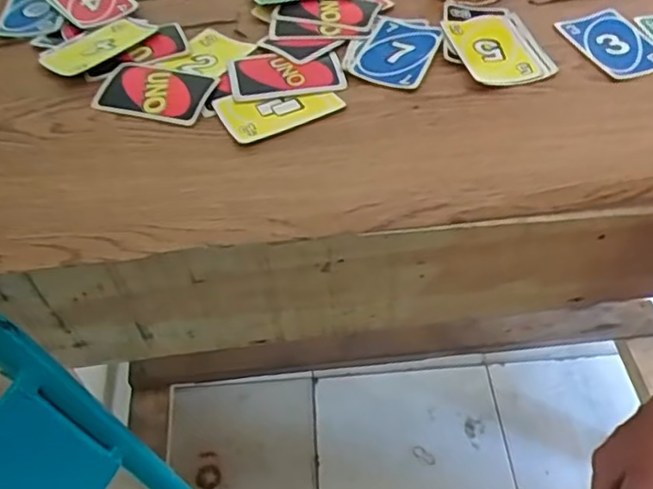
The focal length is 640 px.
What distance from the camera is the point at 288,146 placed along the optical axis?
44.3cm

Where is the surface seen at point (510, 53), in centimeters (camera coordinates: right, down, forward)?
(14.3, -14.8, 49.9)

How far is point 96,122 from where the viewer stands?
0.47m

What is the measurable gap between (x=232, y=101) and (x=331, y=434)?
0.67 meters

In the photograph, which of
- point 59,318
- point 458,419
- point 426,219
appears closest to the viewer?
point 426,219

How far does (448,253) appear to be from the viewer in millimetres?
450

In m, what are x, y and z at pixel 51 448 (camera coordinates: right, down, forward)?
(-0.157, 0.117, 0.366)

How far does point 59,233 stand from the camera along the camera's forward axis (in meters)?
0.40

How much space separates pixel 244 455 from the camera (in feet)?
3.29

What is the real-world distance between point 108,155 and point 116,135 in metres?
0.02

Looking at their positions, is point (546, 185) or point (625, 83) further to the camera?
point (625, 83)

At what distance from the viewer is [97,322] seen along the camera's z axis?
0.46 meters

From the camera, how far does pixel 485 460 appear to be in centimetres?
98.1

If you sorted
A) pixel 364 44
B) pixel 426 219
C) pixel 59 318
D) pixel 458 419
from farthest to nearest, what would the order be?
pixel 458 419 > pixel 364 44 > pixel 59 318 > pixel 426 219

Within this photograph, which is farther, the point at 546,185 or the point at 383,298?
the point at 383,298

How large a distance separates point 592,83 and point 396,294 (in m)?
0.21

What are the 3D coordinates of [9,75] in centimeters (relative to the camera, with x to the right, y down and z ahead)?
(-25.0, -13.4, 50.6)

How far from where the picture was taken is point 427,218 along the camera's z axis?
40.1 centimetres

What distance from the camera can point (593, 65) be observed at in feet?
1.60

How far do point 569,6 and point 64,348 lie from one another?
0.49 m

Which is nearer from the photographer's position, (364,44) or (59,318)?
(59,318)

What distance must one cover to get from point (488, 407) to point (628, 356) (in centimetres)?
23.2

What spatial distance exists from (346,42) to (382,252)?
188 millimetres
